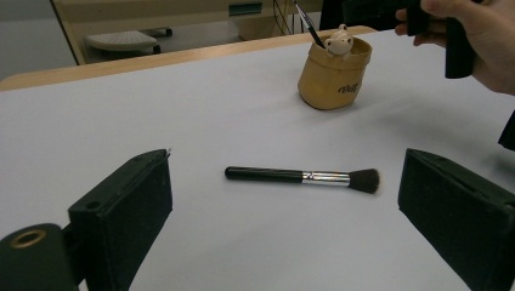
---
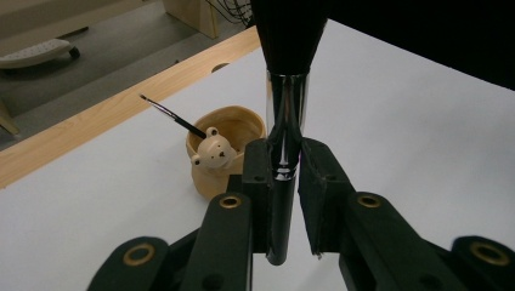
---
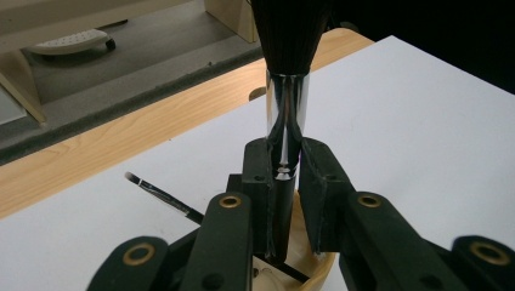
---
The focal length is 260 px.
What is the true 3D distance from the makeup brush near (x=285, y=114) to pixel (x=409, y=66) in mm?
379
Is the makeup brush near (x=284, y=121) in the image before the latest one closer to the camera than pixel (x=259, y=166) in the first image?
Yes.
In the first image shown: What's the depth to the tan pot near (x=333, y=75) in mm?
322
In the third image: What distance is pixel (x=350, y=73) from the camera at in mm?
371
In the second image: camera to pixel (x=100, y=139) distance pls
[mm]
357
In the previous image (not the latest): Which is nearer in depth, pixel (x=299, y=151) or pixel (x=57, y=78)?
pixel (x=299, y=151)
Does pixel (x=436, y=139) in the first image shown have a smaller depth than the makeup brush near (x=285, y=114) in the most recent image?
No.
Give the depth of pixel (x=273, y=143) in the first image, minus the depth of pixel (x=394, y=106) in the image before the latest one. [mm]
-75
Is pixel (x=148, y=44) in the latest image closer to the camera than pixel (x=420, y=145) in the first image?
No.
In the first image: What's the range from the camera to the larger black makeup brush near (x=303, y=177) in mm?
252
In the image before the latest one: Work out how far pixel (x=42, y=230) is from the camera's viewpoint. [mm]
277
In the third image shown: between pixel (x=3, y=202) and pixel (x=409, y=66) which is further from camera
pixel (x=409, y=66)
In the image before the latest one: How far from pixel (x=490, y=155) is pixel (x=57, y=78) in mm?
1891
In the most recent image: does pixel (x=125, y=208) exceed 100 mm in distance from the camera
Yes.
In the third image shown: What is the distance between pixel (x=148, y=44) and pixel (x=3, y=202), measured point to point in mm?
1580
